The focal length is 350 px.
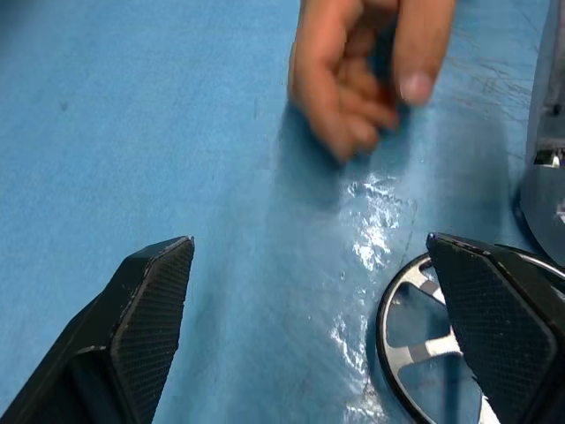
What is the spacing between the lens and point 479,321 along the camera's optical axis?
78 millimetres

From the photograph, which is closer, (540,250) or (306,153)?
(540,250)

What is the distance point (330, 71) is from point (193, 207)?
0.329ft

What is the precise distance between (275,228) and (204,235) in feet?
0.125

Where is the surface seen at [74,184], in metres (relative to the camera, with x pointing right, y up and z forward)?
(-0.131, 0.020, 0.219)

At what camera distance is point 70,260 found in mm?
194

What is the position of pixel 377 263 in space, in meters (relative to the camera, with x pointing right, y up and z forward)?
(0.046, -0.023, 0.166)

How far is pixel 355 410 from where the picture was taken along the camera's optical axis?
0.467 feet

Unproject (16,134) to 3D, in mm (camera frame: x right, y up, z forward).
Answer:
(-195, 59, 253)

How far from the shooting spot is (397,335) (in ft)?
0.497

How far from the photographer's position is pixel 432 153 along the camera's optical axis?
187 mm

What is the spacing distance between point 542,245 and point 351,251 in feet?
0.269

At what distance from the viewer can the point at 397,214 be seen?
0.175m

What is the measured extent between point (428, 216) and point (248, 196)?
0.094 meters

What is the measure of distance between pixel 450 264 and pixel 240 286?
10.3 cm

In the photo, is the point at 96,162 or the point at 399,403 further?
the point at 96,162

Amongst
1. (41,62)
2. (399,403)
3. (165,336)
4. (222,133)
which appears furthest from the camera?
(41,62)

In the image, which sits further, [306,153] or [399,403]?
[306,153]

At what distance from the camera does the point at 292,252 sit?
173 millimetres

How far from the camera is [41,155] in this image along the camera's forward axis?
237mm

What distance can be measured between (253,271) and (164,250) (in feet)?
0.293

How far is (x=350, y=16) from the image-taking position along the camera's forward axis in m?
0.153

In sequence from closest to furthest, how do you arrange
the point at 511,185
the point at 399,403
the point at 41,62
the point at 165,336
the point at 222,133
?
the point at 165,336
the point at 399,403
the point at 511,185
the point at 222,133
the point at 41,62
